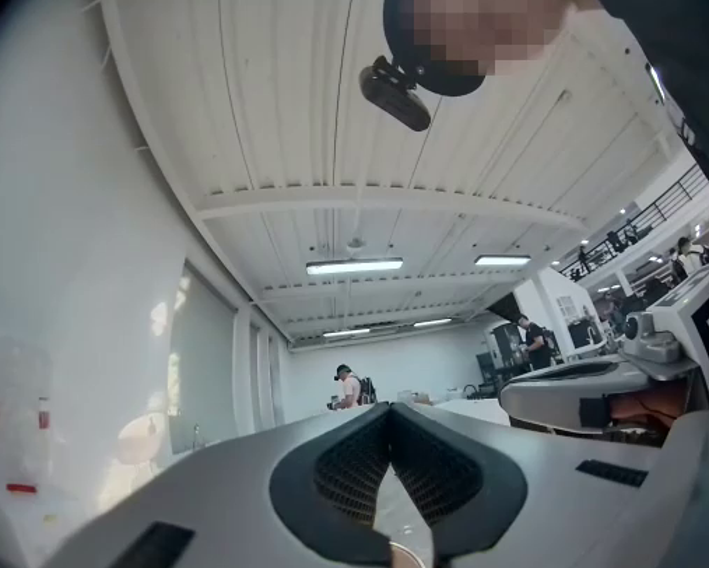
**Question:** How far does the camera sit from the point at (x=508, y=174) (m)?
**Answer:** around 1.86 metres

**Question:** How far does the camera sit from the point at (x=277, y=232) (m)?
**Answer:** around 2.41 metres

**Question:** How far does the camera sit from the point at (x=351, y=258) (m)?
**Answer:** around 3.06 metres

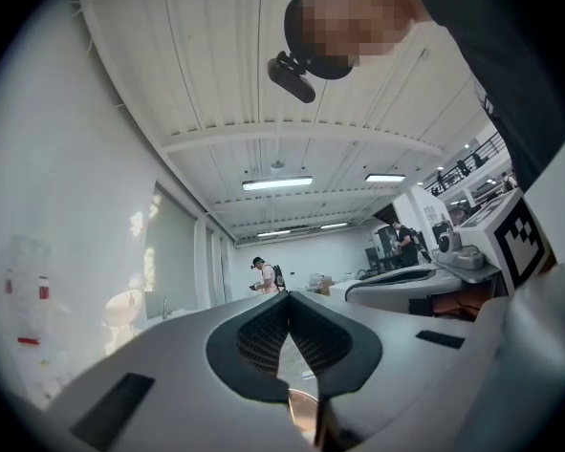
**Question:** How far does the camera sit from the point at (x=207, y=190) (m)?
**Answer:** around 2.73 metres

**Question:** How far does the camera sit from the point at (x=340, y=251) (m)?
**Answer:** around 5.13 metres

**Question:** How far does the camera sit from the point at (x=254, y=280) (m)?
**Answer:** around 4.84 metres

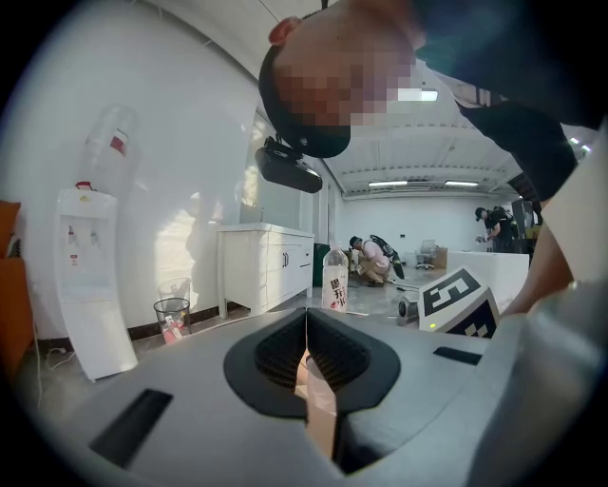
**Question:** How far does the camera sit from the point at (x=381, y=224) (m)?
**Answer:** around 4.74 metres

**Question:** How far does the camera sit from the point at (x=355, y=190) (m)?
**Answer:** around 5.09 metres

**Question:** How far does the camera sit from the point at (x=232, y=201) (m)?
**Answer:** around 1.30 metres

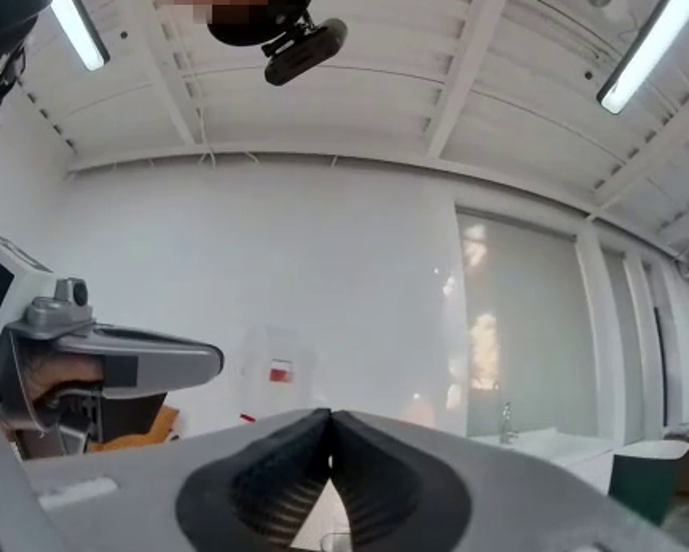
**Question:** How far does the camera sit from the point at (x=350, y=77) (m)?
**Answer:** around 1.39 metres

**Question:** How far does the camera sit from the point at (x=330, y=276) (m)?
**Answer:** around 1.54 metres

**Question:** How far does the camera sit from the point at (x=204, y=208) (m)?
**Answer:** around 1.69 metres

